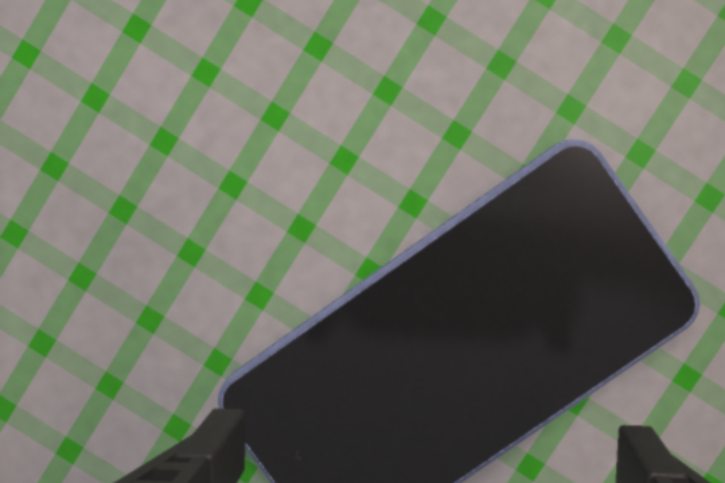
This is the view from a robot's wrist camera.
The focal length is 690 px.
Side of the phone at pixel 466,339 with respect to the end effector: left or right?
right
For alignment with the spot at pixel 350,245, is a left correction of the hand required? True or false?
true
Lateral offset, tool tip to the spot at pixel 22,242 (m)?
left 0.131 m
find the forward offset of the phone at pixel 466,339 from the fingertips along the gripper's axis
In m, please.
around 0.052 m
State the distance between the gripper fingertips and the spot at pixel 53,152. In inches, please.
around 5.9 in
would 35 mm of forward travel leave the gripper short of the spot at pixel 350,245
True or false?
true
